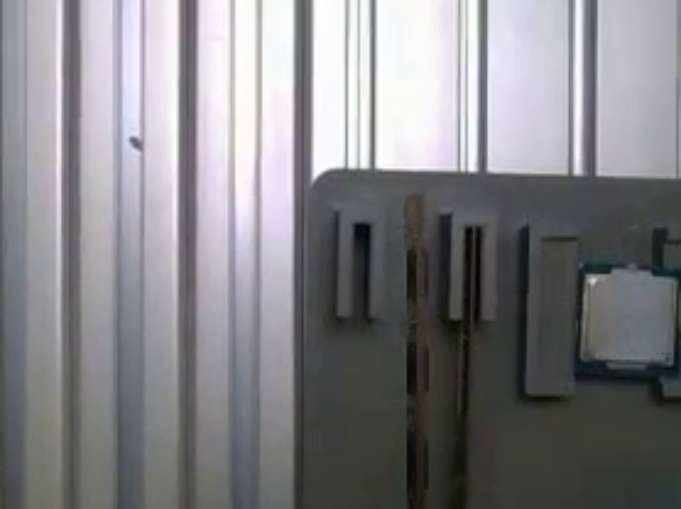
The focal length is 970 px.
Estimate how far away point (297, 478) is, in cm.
33.7
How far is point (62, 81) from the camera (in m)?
0.330
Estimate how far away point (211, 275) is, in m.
0.334
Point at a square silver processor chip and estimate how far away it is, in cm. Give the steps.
Position in the image: (628, 334)
Edges: (627, 373), (630, 268)
Apparent size = √((630 - 627)² + (373 - 268)²) = 105 px
True size ≈ 3.5 cm
Depth = focal length × true size / apparent size = 970 × 3.5 / 105 = 32.3 cm
